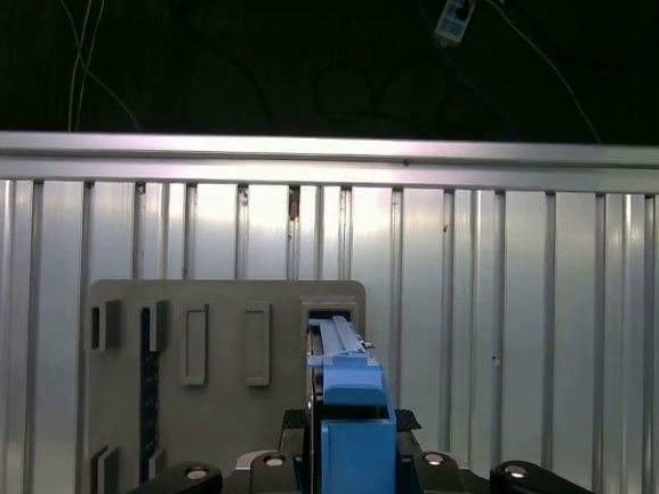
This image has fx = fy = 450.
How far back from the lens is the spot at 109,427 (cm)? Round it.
About 33cm from the camera.
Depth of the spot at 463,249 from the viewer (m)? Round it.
About 0.35m from the camera.
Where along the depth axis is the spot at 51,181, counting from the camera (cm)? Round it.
About 34cm.
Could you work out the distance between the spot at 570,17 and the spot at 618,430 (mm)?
I'd say 1224mm.
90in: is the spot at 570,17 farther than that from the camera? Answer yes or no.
no
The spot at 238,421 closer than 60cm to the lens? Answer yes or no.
yes
